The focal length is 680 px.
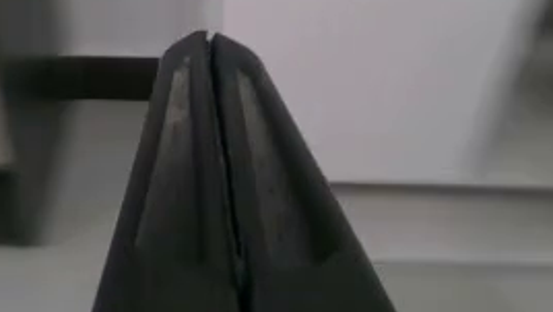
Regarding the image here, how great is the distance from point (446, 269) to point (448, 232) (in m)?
0.032

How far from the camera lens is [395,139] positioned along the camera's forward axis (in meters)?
0.499

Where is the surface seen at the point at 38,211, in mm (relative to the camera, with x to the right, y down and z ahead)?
(-206, 50, 566)

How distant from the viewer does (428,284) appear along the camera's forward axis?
61.0 centimetres

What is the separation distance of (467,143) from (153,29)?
1.057 ft

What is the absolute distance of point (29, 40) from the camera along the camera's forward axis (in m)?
0.516

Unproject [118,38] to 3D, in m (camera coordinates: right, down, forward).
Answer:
(-0.161, -0.119, 0.668)

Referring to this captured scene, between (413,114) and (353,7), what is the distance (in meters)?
0.102

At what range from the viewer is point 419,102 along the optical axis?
1.556 feet

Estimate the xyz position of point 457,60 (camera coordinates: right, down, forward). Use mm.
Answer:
(112, -61, 451)

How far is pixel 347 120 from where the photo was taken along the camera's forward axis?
0.483m

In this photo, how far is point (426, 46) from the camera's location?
0.441 metres

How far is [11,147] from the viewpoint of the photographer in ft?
1.590

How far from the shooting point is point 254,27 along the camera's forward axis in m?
0.419

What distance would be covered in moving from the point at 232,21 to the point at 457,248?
310 mm

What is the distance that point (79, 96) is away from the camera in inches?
27.26

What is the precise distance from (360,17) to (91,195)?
31.8cm

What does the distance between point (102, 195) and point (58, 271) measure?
8.5 centimetres
